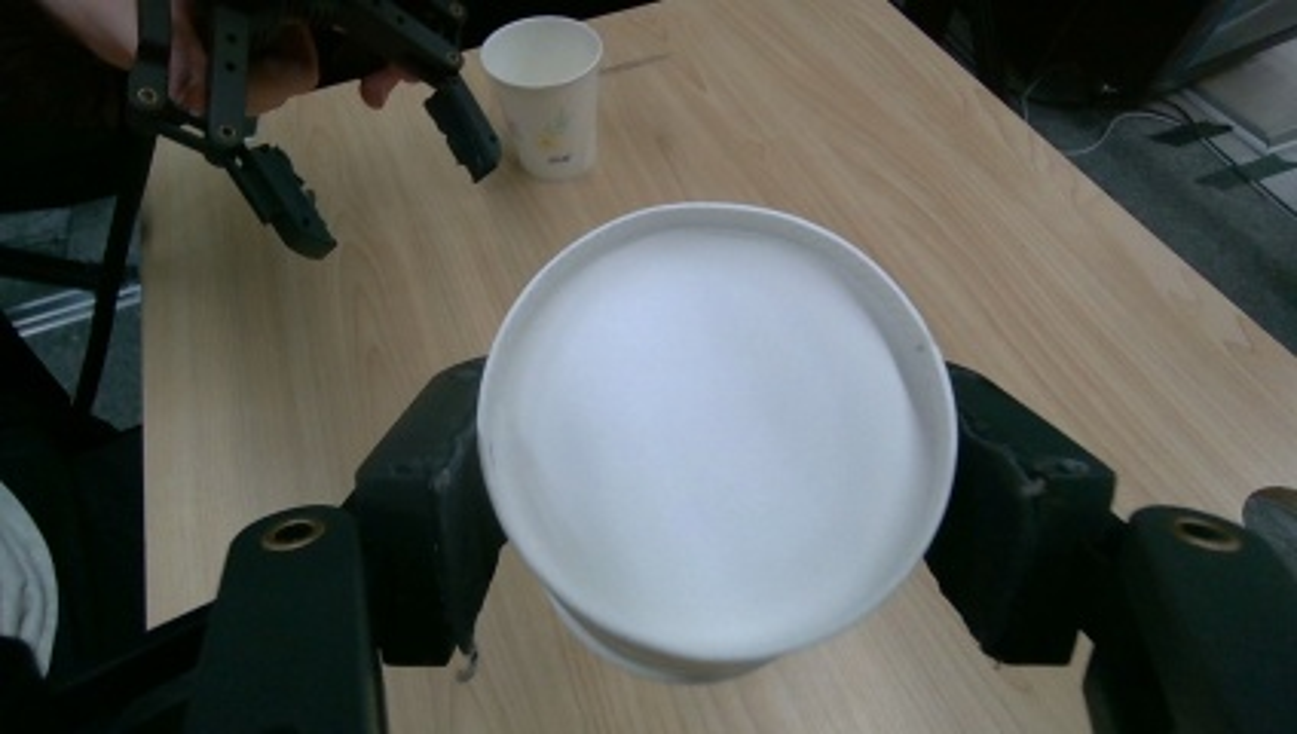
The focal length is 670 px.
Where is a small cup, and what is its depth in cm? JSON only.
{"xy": [546, 96], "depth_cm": 38.7}
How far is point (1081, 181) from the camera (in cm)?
44.3
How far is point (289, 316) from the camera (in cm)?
39.6
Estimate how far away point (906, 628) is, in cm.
29.6
